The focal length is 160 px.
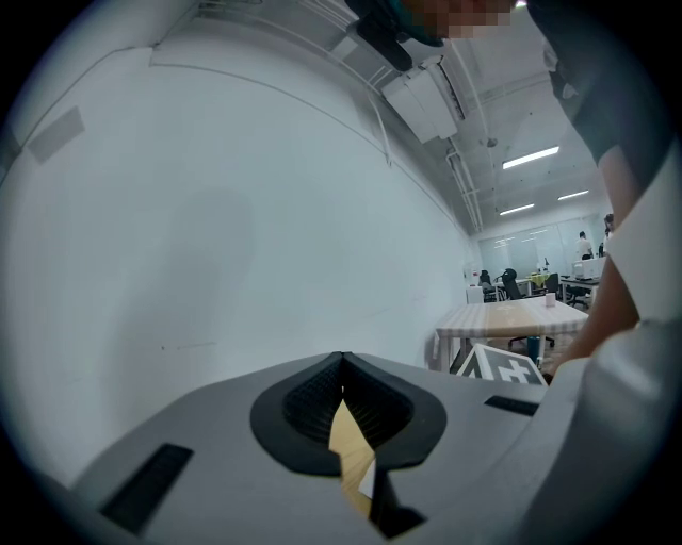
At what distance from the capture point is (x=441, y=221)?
6.665 ft

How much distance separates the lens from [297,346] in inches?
18.18

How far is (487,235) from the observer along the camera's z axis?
5.02 metres

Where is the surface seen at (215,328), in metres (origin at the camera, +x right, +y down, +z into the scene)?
(-0.312, 0.139, 0.327)

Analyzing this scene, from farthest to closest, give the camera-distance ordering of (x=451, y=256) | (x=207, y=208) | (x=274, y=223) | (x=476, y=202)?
(x=476, y=202) → (x=451, y=256) → (x=274, y=223) → (x=207, y=208)

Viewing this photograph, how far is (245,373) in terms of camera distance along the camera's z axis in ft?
1.14

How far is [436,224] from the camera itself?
1780 mm

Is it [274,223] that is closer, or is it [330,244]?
[274,223]

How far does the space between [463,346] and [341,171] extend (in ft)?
7.26

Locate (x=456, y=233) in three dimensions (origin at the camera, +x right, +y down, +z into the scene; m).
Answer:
(2.355, -0.803, 2.854)

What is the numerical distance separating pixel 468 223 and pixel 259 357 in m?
6.92

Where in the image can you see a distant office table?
(522, 319)

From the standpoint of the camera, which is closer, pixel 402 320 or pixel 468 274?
pixel 402 320

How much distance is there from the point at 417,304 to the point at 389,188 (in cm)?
85.1

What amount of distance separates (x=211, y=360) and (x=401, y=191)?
1514 mm

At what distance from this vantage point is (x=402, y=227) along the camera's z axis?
108.1cm

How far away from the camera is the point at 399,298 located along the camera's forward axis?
0.89 meters

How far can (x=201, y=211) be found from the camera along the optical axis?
33.8cm
